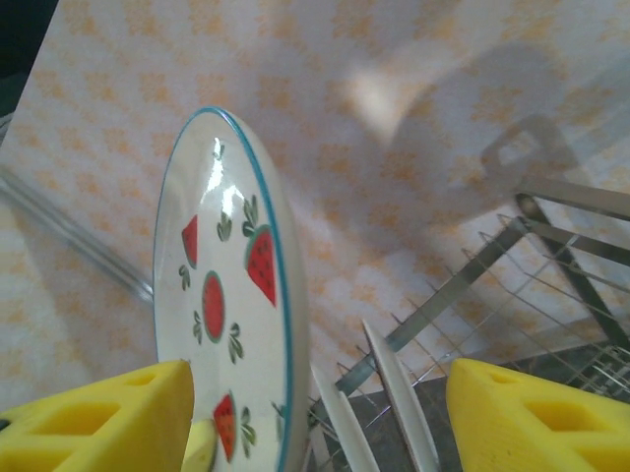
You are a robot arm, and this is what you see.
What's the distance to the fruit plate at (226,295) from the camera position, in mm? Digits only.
203
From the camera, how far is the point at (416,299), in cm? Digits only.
70.1
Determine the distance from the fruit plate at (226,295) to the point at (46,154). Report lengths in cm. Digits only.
70.8
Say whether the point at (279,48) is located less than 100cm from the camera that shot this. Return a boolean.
True
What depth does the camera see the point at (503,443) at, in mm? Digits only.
68
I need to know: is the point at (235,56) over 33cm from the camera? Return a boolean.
True
